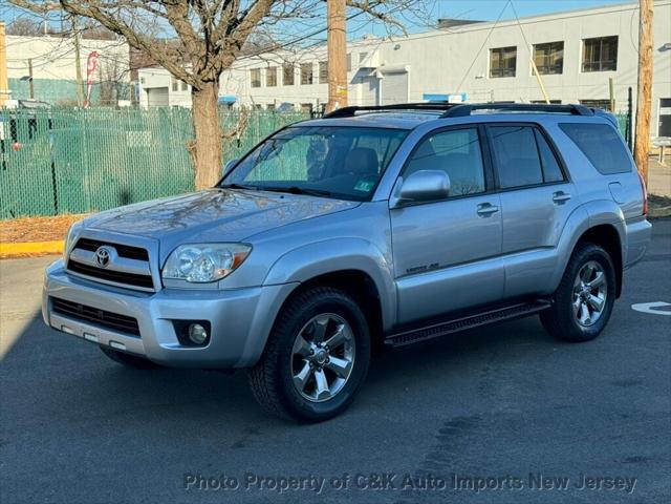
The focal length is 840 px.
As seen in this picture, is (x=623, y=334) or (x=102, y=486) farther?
(x=623, y=334)

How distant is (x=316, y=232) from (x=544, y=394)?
6.55 ft

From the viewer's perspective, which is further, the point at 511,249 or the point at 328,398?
the point at 511,249

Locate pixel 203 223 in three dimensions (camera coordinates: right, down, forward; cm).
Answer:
(-76, -17, 484)

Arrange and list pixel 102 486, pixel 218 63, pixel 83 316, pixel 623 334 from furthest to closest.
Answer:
pixel 218 63, pixel 623 334, pixel 83 316, pixel 102 486

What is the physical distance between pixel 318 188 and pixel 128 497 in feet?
7.81

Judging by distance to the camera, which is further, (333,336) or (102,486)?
(333,336)

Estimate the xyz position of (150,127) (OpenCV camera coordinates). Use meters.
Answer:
(-3.53, -2.37, 15.95)

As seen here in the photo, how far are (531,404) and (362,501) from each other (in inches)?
70.3

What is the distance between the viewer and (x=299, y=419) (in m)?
4.90

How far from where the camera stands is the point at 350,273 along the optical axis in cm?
506

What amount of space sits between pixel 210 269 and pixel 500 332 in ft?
11.5

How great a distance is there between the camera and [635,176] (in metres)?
7.31

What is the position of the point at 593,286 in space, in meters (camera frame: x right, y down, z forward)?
(2.14, 0.28, 6.93)

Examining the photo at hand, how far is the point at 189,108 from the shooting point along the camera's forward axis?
1708 cm

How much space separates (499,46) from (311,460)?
1986 inches

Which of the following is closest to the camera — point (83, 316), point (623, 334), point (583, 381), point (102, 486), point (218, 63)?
point (102, 486)

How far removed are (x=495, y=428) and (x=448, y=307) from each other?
0.97 meters

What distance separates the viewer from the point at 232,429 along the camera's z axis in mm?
4914

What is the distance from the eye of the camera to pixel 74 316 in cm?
500

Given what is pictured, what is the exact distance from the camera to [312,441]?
15.5 feet

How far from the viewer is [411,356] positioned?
255 inches

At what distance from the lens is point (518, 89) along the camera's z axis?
168 feet
